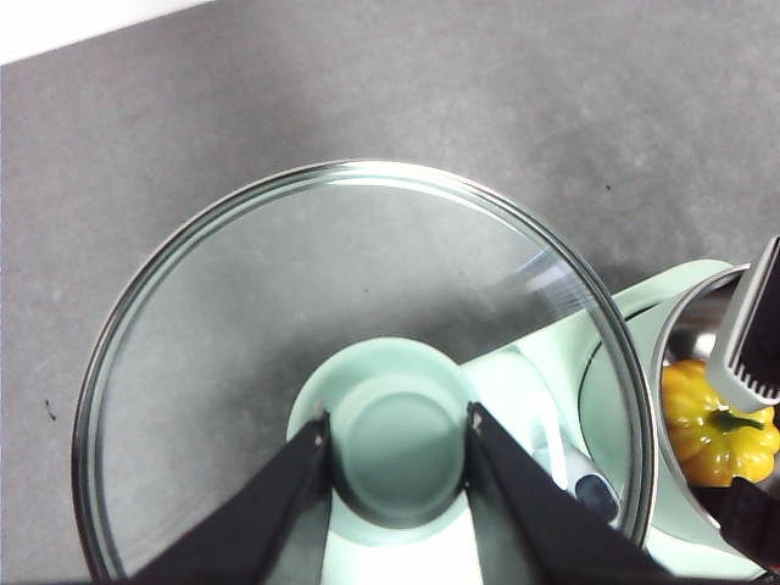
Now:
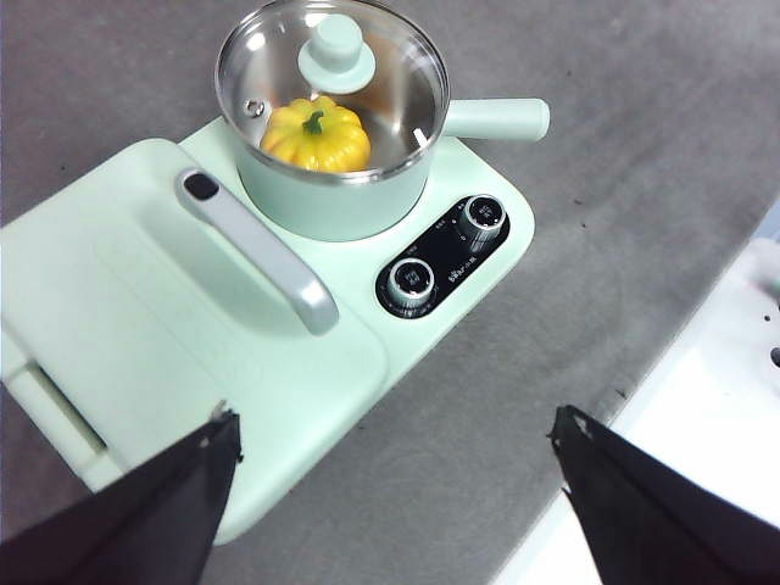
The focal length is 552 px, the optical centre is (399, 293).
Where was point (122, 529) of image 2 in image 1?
on the gripper
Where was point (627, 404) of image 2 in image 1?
out of view
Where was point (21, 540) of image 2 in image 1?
on the gripper
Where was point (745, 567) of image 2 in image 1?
on the gripper
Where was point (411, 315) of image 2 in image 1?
out of view
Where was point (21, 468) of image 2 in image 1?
out of view
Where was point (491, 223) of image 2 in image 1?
out of view
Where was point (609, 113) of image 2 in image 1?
out of view
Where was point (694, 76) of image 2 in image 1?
out of view
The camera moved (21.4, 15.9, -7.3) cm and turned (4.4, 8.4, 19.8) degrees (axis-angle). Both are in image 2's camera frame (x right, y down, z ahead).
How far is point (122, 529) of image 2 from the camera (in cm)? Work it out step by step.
Match in image 1: it moves with the camera, so can't triangulate
Depth by eye ≈ 7.9 cm
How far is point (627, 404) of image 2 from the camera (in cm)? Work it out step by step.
Match in image 1: out of view, so can't triangulate
Depth by eye ≈ 46.6 cm
